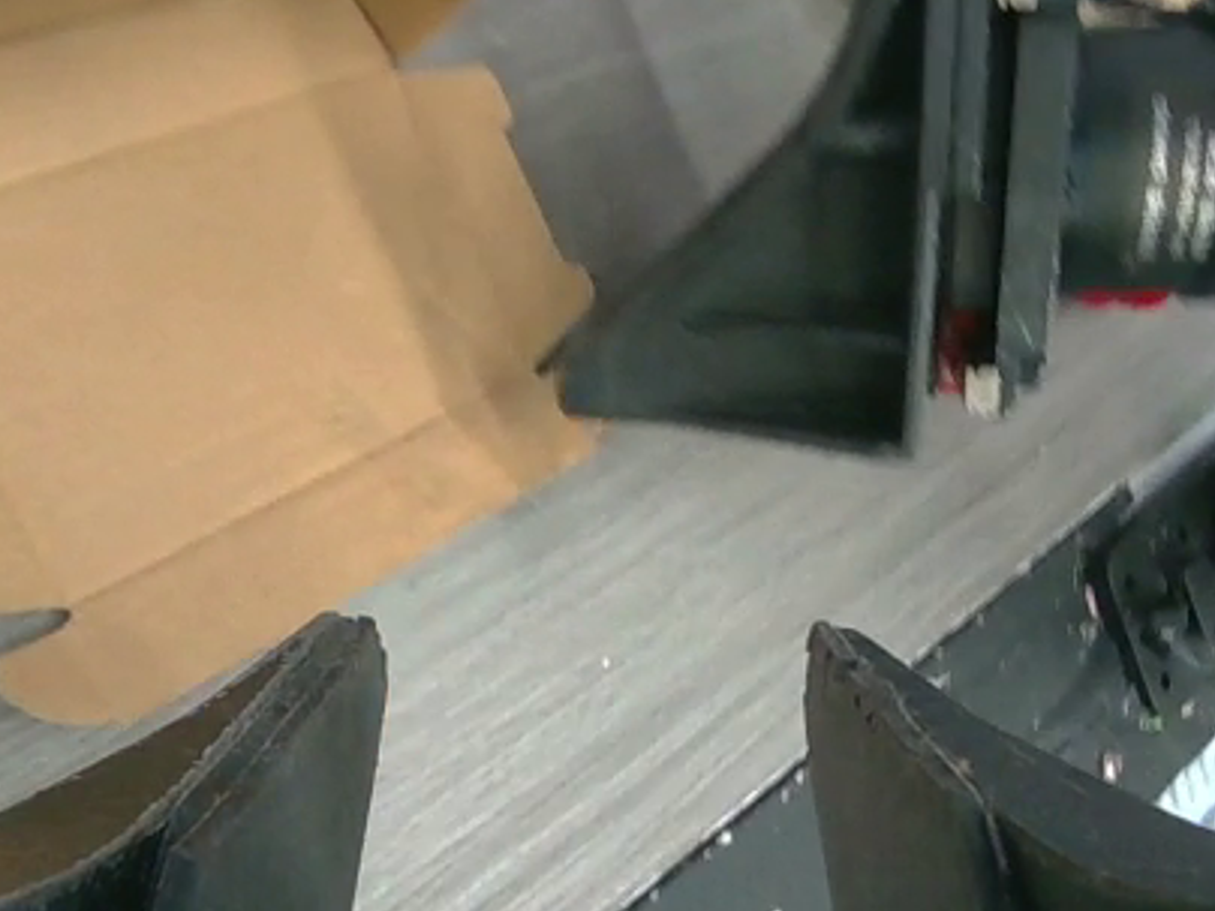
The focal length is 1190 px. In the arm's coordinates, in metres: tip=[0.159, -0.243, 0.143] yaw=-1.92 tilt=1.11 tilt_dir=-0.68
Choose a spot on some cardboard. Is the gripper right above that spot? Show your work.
Cardboard: at (196, 302)
Going straight down, the gripper lands at: (265, 649)
Error right in the picture ≈ -0.018 m
Error up in the picture ≈ 0.073 m
Picture right, in the arm's axes = (cos(yaw), sin(yaw)) = (cos(-1.92), sin(-1.92)) = (-0.342, -0.940)
Picture up, in the arm's axes = (-sin(yaw), cos(yaw)) = (0.940, -0.342)
Move = error right × picture right + error up × picture up = -0.018 × (-0.342, -0.940) + 0.073 × (0.940, -0.342) = (0.075, -0.008) m
Target = tip + move = (0.159, -0.243) + (0.075, -0.008) = (0.234, -0.251) m
Length of the move = √(0.075² + (-0.008)²) = 0.075 m
Lined up (within 0.02 m)? 0.075 ≥ 0.02, so no
